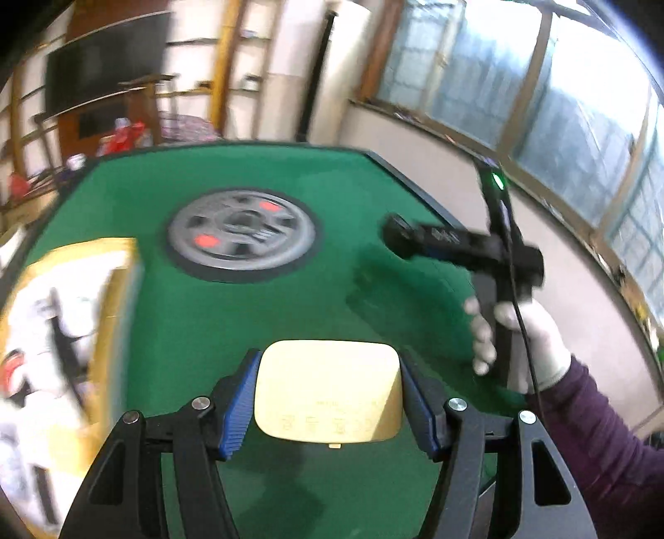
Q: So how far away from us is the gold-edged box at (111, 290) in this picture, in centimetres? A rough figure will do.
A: It's about 16 centimetres away.
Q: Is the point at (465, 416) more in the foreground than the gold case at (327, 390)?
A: yes
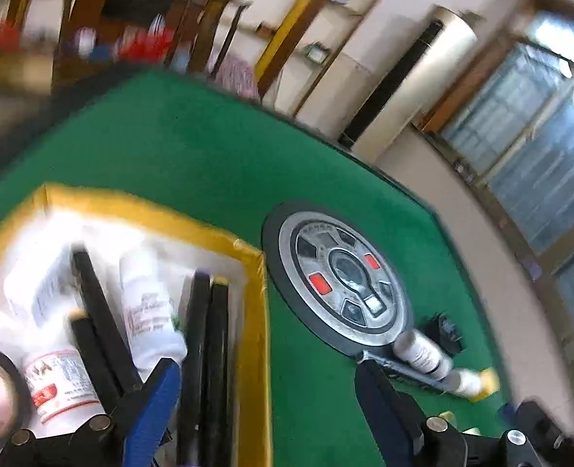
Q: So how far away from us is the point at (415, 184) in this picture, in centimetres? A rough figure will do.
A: It's about 180 centimetres away.
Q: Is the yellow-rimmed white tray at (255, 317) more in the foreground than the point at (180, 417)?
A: no
